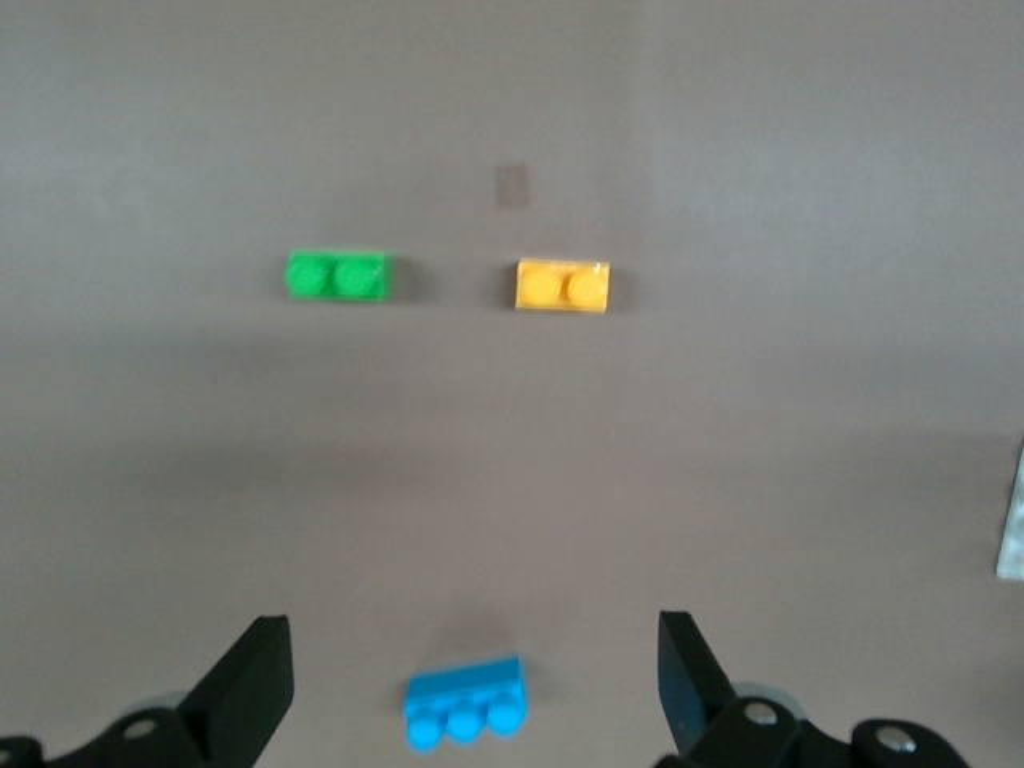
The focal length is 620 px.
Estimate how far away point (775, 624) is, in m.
0.519
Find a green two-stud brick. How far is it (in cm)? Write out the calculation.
Location: (328, 276)
Endpoints: (337, 300), (339, 252)
Size in pixels = √((339 − 337)² + (300 − 252)²) = 48 px
Real size ≈ 3.1 cm
Distance = focal length × real size ÷ size in pixels = 620 × 3.1 ÷ 48 = 40.0 cm
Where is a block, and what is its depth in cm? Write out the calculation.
Location: (460, 700)
Endpoints: (404, 716), (526, 694)
Size in pixels = √((526 − 404)² + (716 − 694)²) = 124 px
Real size ≈ 9.6 cm
Distance = focal length × real size ÷ size in pixels = 620 × 9.6 ÷ 124 = 48.0 cm
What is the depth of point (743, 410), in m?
0.482
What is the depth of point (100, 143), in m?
0.430
